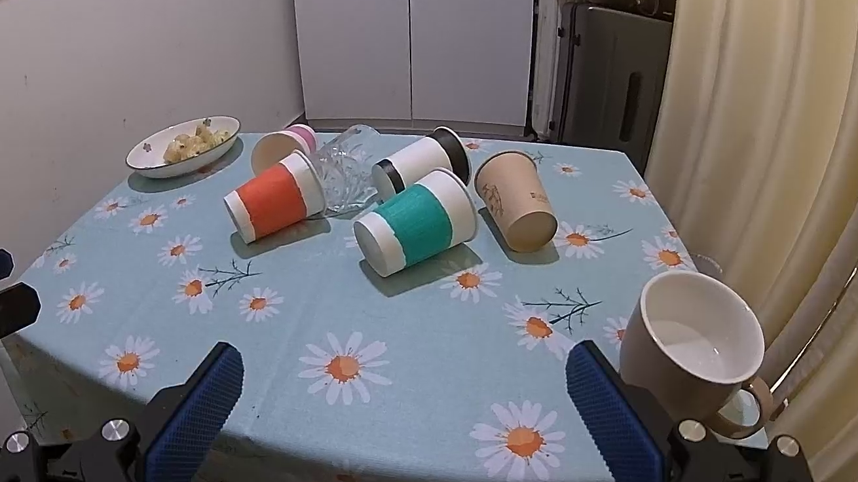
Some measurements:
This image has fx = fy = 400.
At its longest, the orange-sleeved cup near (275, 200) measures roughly 0.09 metres.
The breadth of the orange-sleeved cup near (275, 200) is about 0.06 metres.
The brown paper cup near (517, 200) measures 0.06 metres across.
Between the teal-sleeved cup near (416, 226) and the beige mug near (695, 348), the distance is 0.25 metres.
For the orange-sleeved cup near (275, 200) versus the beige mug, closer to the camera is the beige mug.
